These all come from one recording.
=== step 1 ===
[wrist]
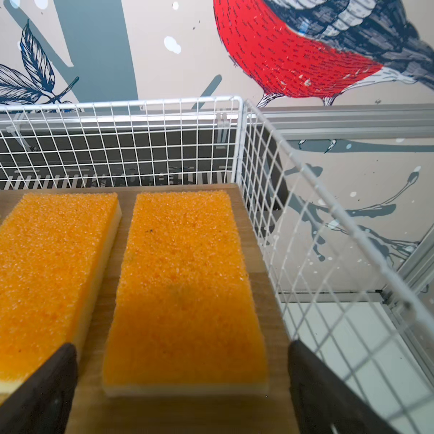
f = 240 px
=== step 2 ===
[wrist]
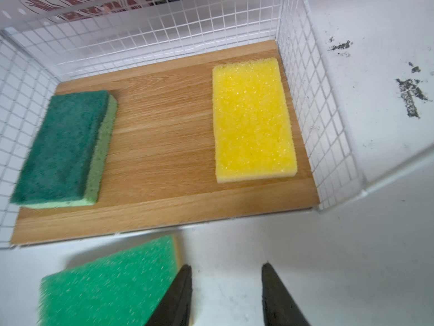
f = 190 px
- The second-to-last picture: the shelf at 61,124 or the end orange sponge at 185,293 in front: The end orange sponge
